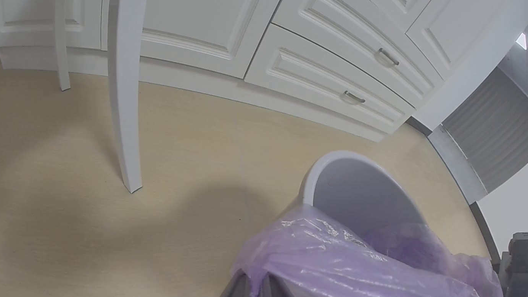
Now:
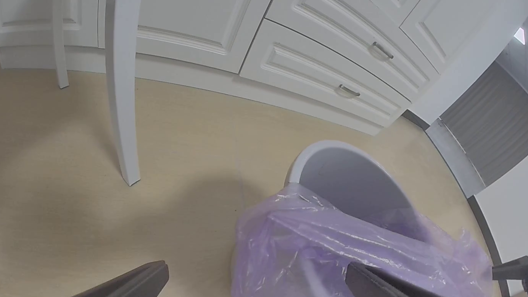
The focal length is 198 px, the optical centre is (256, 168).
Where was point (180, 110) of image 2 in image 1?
[183, 115]
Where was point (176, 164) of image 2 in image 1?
[179, 171]
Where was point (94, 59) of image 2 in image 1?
[96, 61]
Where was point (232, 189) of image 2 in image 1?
[237, 197]
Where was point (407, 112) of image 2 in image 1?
[410, 118]
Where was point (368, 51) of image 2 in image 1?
[374, 57]
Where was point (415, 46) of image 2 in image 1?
[421, 52]
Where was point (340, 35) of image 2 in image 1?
[347, 41]
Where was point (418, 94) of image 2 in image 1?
[423, 101]
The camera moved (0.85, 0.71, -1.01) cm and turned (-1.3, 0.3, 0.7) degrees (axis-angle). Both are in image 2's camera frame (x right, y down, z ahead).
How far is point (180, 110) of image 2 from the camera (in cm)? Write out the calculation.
Same point in image 1: (183, 115)
Lens distortion: small
Corrected for the turn = (183, 115) rotated by (1.3, -0.3, -0.7) degrees = (181, 111)
Shift in x = 181 - 180 = 1 px, too small to triangulate
Depth by eye ~ 49.8 cm
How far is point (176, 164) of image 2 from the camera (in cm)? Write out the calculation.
Same point in image 1: (179, 171)
Lens distortion: small
Corrected for the turn = (179, 171) rotated by (1.3, -0.3, -0.7) degrees = (178, 167)
Shift in y = 167 - 164 = 3 px, too small to triangulate
Depth by eye ~ 40.3 cm
